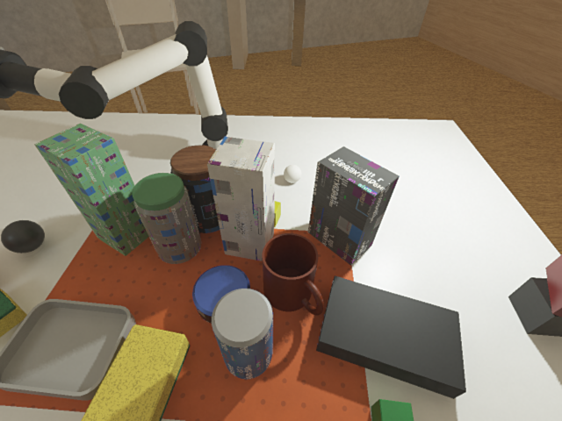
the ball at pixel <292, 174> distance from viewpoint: 63.0cm
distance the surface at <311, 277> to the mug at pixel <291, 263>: 8.8cm
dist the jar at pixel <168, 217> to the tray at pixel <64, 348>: 22.5cm
